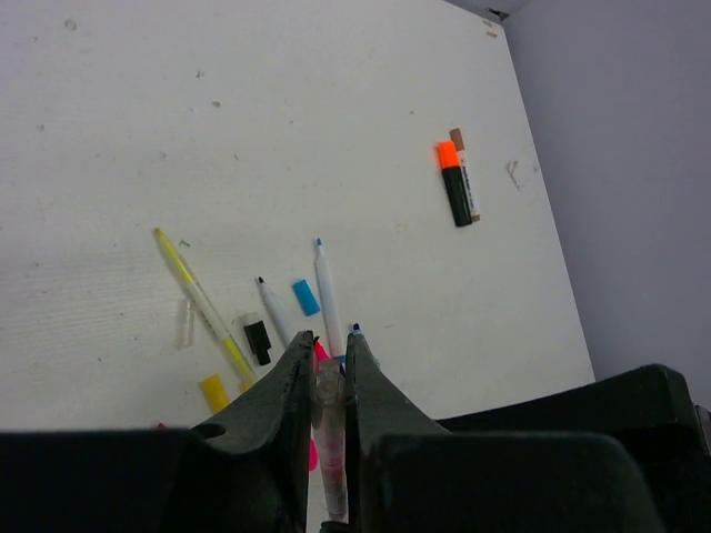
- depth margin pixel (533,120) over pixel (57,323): 490 mm.
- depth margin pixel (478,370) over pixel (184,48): 148 mm.
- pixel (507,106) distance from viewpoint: 669 mm.
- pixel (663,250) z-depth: 630 mm.
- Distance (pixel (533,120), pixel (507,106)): 112 mm.
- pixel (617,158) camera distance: 662 mm.
